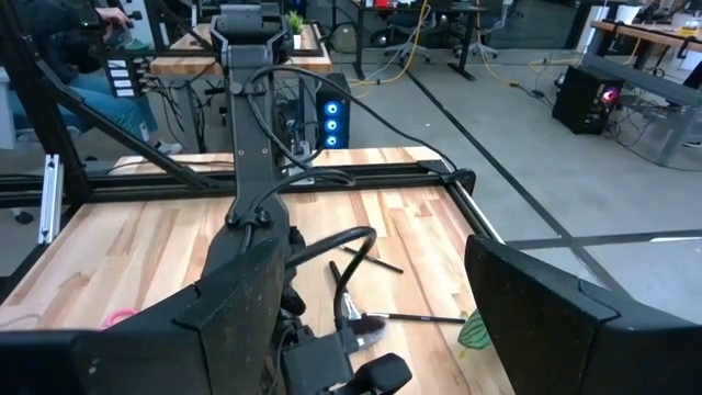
The distance from the camera to the surface at (487, 22) is 492 cm.
Going straight from the surface at (487, 22) to the surface at (514, 80) covers 110 cm.
Between the surface at (211, 102) and the surface at (514, 80), the greater distance from the camera belongs to the surface at (514, 80).
distance from the surface at (452, 200) to the surface at (561, 76) is roughly 439 cm
